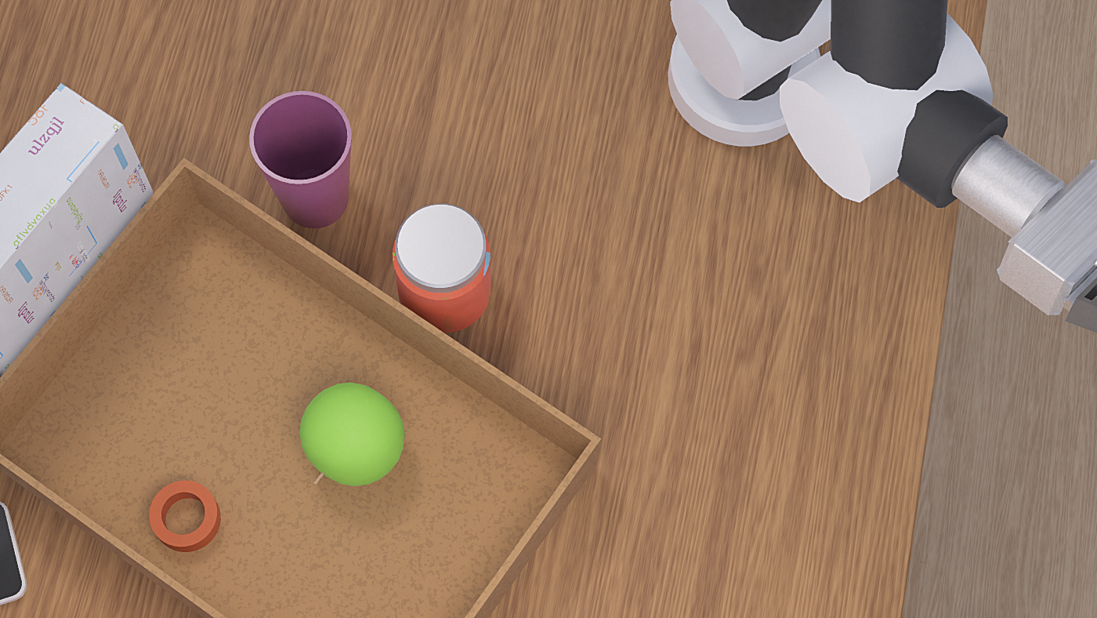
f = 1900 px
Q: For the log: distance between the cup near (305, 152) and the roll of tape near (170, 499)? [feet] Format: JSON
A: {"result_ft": 0.9}
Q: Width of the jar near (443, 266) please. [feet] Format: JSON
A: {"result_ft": 0.2}
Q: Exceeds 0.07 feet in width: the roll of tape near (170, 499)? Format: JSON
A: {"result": true}
